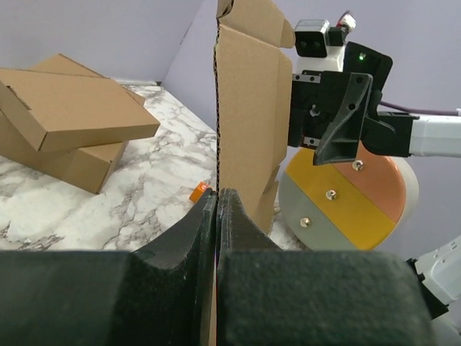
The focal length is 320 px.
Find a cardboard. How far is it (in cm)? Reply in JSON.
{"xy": [60, 111], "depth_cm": 40.2}
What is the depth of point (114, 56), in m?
0.766
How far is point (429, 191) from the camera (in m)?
0.737
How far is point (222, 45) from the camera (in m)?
0.136
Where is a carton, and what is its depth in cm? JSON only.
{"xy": [83, 167], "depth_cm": 43.2}
